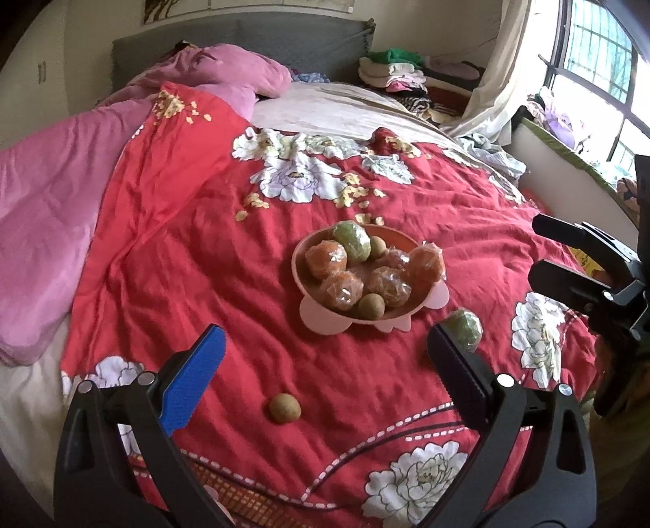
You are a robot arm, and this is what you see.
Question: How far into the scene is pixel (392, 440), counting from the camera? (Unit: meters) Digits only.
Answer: 0.157

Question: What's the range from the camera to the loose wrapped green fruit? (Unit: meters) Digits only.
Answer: 0.198

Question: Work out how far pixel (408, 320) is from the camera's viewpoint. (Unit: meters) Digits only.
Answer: 0.216

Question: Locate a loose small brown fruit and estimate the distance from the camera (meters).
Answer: (285, 409), 0.158 metres

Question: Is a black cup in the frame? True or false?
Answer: false

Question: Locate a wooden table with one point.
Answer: no wooden table in view

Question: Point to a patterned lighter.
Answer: not in frame

